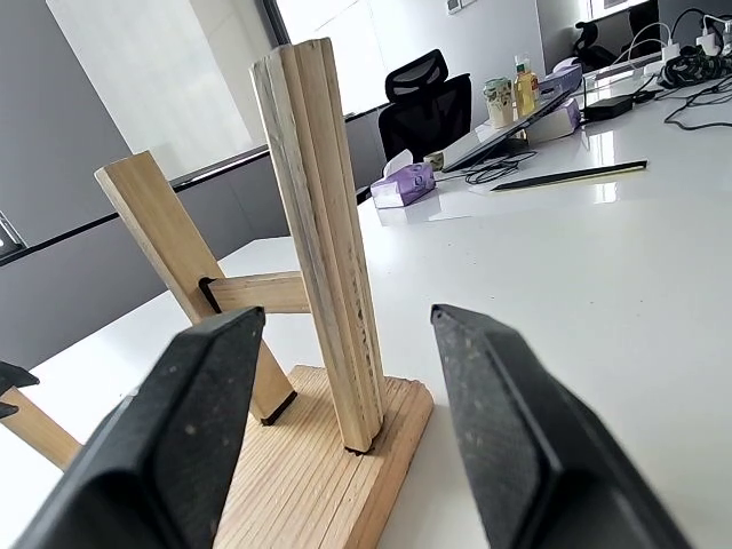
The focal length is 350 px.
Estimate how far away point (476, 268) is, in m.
0.416
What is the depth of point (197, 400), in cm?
6.7
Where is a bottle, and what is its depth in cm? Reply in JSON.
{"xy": [527, 82], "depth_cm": 103.8}
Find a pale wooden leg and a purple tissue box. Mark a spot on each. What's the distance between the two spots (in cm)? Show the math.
Pale wooden leg: pixel (295, 80), depth: about 13.2 cm
Purple tissue box: pixel (395, 191), depth: about 77.2 cm
Gap in the image plane: about 18.4 cm
Depth gap = 77.2 - 13.2 = 64.0 cm
Distance = sqrt(gap in the image plane^2 + depth gap^2) = sqrt(18.4^2 + 64.0^2) = 66.6 cm
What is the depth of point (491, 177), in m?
0.722
